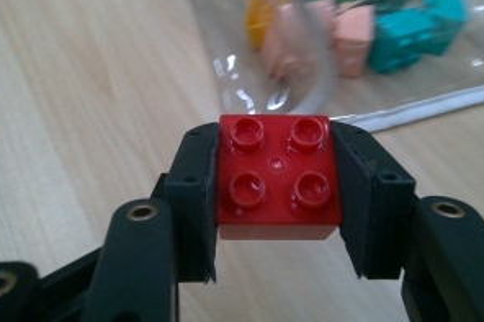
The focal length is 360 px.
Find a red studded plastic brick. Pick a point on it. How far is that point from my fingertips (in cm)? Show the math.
Where the fingertips would meet: pixel (272, 146), depth ~ 11.2 cm
Red studded plastic brick: pixel (277, 192), depth ~ 8.8 cm
Forward = object depth - fingertip depth = 8.8 - 11.2 = -2.4 cm
Right of the fingertips ~ -0.1 cm
Down from the fingertips ~ 1.0 cm
Total distance = sqrt(forward**2 + right**2 + down**2) = sqrt((-2.4)**2 + (-0.1)**2 + 1.0**2) = 2.6 cm
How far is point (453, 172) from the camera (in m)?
0.198
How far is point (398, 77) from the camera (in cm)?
23.4
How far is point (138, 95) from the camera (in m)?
0.215
